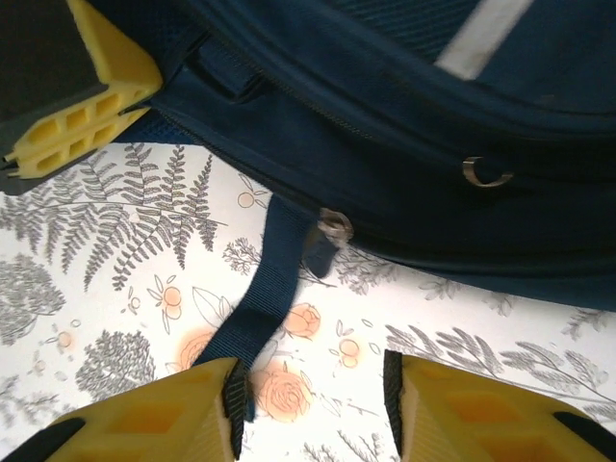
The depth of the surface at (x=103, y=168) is 0.21 meters.
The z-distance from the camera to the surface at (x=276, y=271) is 0.18 meters.
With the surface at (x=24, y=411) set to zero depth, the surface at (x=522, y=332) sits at -0.08 meters.
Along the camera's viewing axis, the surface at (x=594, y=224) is 0.13 meters out.
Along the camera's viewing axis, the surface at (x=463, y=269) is 0.14 meters out.
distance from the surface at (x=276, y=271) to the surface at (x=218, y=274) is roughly 0.03 meters
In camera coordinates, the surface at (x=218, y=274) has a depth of 0.19 meters.
